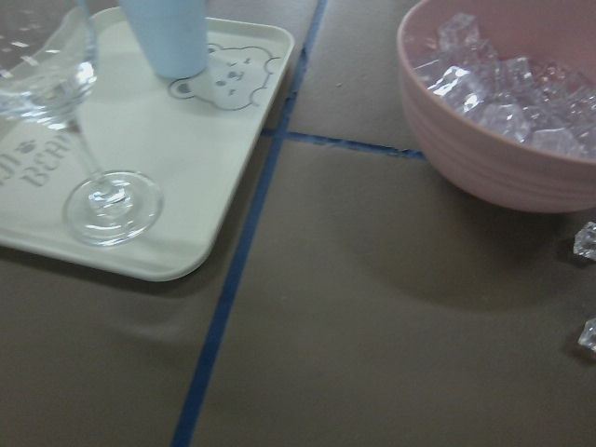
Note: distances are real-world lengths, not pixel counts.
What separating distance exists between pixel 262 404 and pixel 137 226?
156mm

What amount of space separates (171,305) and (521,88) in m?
0.29

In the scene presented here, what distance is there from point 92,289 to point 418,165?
0.853ft

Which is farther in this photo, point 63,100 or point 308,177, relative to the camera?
point 308,177

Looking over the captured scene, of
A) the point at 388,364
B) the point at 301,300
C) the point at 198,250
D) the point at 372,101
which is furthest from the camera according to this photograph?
the point at 372,101

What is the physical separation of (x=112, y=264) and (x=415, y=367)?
20.7 cm

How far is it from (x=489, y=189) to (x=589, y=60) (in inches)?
6.88

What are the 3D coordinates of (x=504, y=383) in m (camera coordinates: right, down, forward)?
(0.120, 0.092, 0.252)

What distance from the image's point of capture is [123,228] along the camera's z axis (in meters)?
0.31

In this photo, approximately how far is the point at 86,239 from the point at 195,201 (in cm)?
8.0

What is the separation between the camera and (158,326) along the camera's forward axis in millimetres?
271

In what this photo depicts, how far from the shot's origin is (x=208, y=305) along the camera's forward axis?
280 mm

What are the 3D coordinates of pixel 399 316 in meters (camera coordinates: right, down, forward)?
(0.065, 0.057, 0.276)

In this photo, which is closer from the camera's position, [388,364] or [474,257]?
[388,364]

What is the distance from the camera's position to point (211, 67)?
42.9cm

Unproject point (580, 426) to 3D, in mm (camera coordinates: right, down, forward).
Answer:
(156, 111, 238)

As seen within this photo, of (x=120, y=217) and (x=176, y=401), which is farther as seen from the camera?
(x=120, y=217)

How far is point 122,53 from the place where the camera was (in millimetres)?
441

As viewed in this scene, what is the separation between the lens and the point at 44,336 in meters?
0.27

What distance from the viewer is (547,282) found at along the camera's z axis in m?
0.29

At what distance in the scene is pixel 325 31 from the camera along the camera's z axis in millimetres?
473

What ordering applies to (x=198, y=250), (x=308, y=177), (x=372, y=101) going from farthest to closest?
(x=372, y=101), (x=308, y=177), (x=198, y=250)

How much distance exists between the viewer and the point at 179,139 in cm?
36.9
